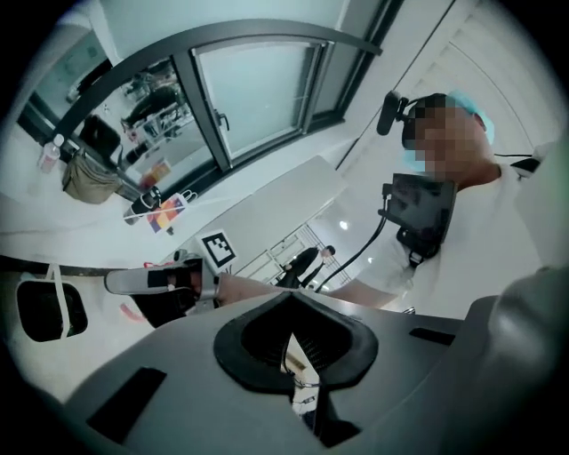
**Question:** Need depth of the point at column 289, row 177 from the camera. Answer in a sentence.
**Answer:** The camera sees the point at column 289, row 177 at a depth of 110.7 centimeters.

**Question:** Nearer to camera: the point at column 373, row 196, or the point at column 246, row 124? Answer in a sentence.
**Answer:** In this photo, of the point at column 373, row 196 and the point at column 246, row 124, the one closer to the camera is the point at column 246, row 124.

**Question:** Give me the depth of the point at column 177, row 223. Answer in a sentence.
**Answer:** Relative to the camera, the point at column 177, row 223 sits at a depth of 89.9 centimeters.

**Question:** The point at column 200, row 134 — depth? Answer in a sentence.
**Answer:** In camera coordinates, the point at column 200, row 134 has a depth of 73.6 centimeters.

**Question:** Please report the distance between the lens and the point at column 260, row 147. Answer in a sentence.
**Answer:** From where the picture was taken, the point at column 260, row 147 is about 105.0 centimeters away.

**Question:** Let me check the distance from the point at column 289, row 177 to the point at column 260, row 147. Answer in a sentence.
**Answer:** From the point at column 289, row 177 to the point at column 260, row 147 it is 36.8 centimeters.

